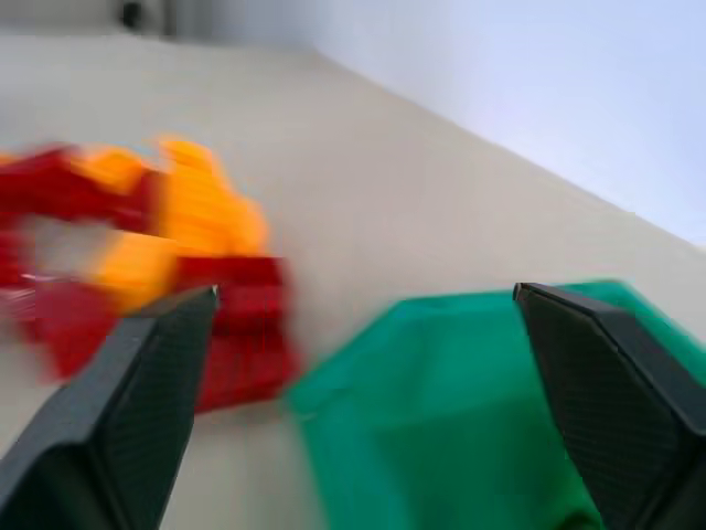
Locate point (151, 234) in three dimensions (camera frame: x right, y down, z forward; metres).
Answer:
(-0.122, -0.018, 0.272)

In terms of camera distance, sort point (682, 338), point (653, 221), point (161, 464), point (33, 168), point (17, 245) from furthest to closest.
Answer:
point (653, 221) > point (33, 168) > point (17, 245) > point (682, 338) > point (161, 464)

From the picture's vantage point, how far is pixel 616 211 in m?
0.520

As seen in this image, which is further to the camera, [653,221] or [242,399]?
[653,221]

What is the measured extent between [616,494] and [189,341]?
0.077 m

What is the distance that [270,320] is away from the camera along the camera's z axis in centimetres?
22.8

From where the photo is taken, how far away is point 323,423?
0.169 metres

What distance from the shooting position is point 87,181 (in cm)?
28.7

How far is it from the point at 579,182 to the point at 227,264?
49.7 cm

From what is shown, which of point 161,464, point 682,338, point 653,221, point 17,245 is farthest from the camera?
point 653,221

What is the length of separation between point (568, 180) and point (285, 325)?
0.493 m

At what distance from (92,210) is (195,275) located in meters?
0.098

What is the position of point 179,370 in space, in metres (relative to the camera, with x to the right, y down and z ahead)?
(-0.030, 0.019, 0.078)

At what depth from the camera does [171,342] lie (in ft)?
0.243

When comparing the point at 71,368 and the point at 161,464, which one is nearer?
the point at 161,464

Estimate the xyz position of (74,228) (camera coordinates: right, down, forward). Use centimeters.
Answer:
(-17.6, -2.3, 28.0)

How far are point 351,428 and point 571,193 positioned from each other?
0.486 m

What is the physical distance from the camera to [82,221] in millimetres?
283

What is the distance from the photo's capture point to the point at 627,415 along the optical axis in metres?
0.064

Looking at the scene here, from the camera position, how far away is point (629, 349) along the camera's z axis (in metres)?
0.065

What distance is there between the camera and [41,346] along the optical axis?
20.8cm

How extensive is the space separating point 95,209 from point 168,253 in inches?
3.27
